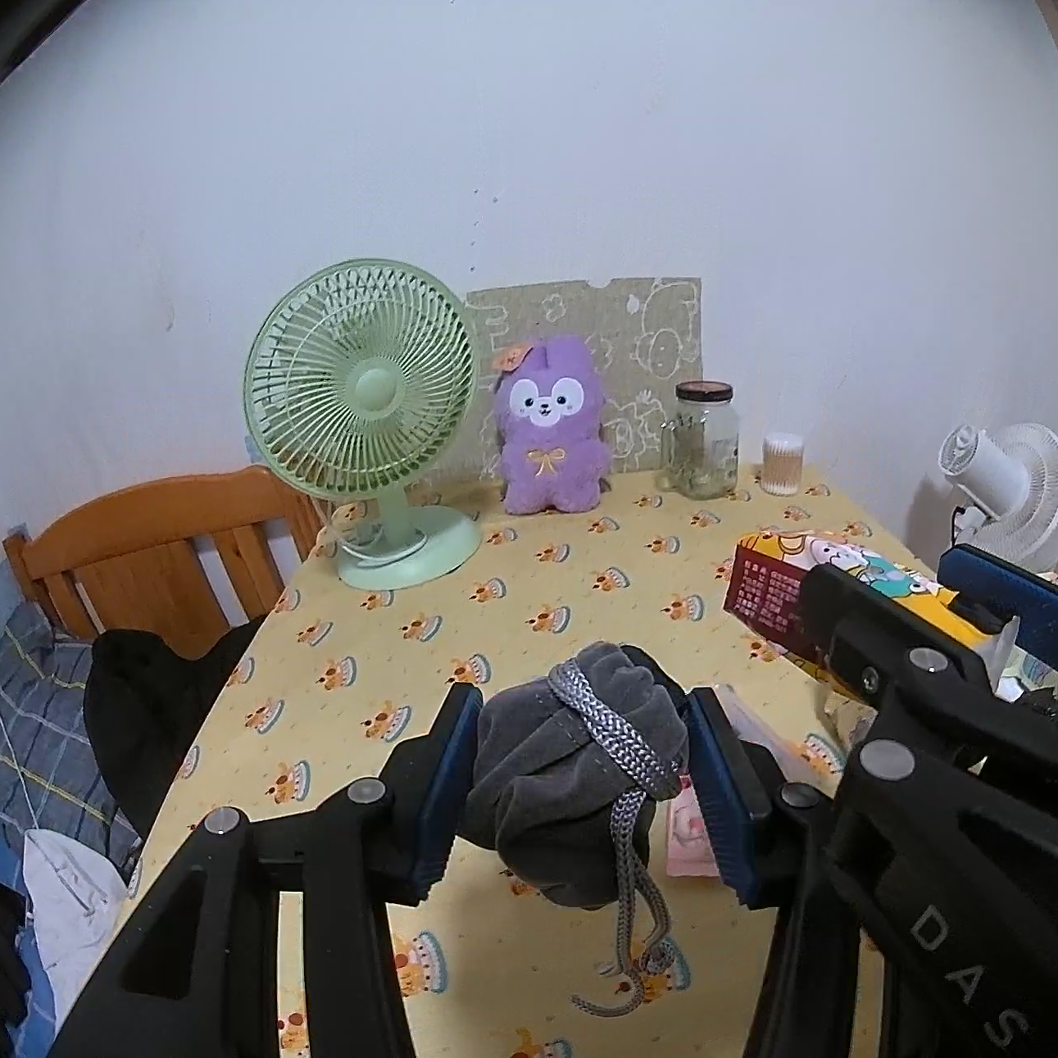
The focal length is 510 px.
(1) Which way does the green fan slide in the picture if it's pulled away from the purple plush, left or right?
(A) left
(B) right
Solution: (A) left
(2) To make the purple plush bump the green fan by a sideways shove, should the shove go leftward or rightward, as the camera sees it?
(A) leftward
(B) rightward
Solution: (A) leftward
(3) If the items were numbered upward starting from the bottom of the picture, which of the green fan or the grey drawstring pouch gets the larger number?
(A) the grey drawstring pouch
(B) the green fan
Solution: (B) the green fan
